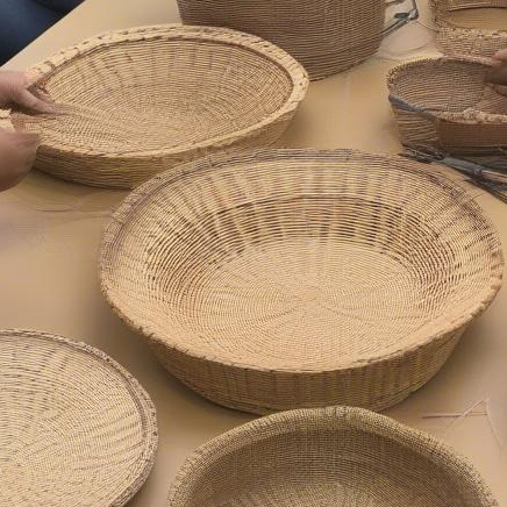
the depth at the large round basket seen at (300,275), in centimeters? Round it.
223
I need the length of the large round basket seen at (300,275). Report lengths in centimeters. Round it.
46
